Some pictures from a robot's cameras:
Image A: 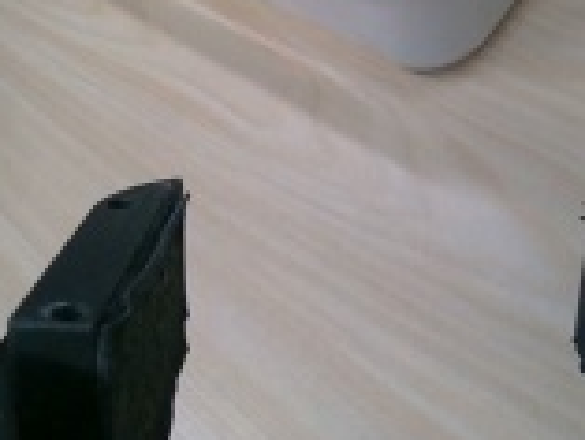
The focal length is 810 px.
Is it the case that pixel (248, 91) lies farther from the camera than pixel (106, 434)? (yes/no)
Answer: yes
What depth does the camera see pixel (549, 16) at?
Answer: about 25.4cm
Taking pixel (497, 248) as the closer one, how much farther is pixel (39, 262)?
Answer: about 6.6cm
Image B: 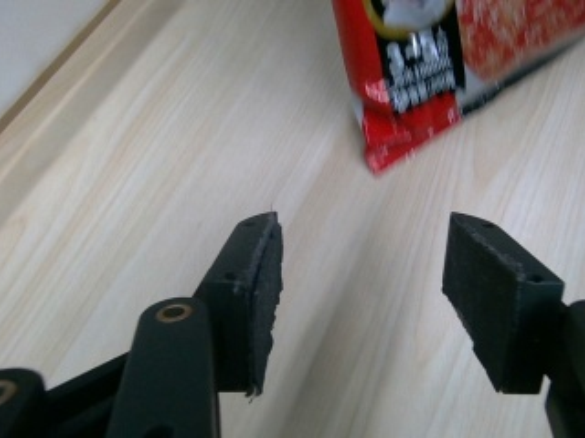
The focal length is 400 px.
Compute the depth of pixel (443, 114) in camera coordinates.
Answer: about 16.4cm
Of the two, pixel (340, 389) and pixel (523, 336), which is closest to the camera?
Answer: pixel (523, 336)
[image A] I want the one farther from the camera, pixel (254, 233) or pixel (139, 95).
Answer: pixel (139, 95)
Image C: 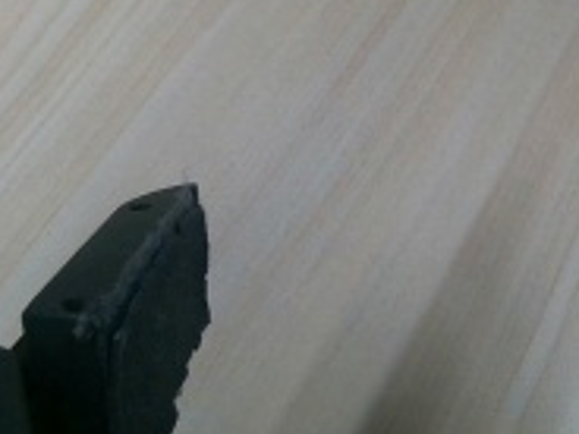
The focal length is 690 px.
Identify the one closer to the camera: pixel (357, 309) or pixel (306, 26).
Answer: pixel (357, 309)
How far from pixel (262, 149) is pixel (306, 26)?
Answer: about 3.6cm
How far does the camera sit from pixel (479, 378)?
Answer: about 14.0cm
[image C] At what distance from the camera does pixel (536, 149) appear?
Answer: about 15.7cm
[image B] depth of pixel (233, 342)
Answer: about 7.4cm
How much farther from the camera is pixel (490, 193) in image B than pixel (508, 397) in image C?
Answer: 2.8cm
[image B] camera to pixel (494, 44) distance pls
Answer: about 15.5cm
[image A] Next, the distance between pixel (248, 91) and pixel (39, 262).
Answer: about 9.7cm
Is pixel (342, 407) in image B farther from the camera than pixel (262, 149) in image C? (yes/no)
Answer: no
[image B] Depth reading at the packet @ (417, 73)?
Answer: about 14.9cm
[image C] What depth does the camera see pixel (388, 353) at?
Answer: about 14.4cm
